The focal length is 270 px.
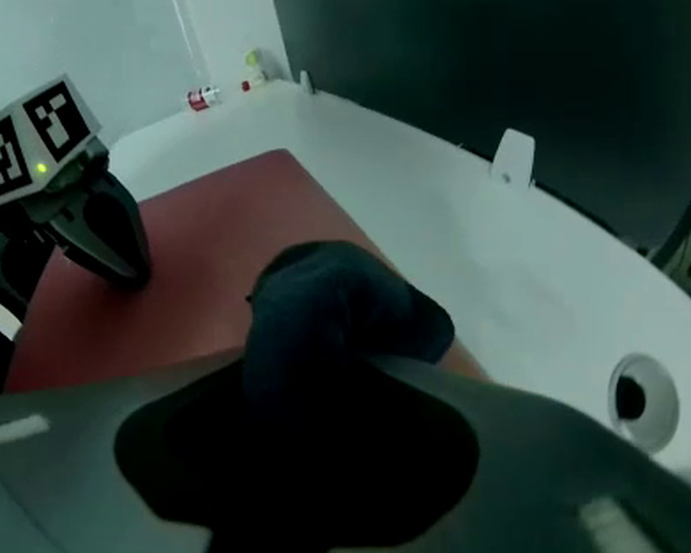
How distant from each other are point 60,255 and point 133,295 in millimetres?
213

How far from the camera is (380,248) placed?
227 mm

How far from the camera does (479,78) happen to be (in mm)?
213

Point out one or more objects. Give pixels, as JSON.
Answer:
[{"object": "dark partition", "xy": [539, 32]}, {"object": "dark cloth", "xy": [336, 306]}]

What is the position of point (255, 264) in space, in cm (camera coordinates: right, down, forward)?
(-7.9, -0.9, 22.8)

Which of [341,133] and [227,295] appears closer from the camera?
[227,295]

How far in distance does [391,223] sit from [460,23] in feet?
0.711

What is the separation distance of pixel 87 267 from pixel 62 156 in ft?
0.336

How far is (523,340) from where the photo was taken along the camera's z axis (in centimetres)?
16.8

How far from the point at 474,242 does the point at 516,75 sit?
159 millimetres

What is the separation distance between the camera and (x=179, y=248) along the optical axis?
0.825ft

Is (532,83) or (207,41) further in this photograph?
(207,41)

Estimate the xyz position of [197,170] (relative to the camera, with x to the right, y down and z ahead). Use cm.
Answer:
(-23.7, -16.3, 36.1)

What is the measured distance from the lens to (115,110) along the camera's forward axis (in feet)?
1.851

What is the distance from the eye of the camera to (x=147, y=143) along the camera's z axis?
50.6 cm

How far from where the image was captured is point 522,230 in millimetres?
221

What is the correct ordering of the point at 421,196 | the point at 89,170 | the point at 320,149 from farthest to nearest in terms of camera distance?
the point at 320,149
the point at 421,196
the point at 89,170

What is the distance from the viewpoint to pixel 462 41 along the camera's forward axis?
19.8 centimetres
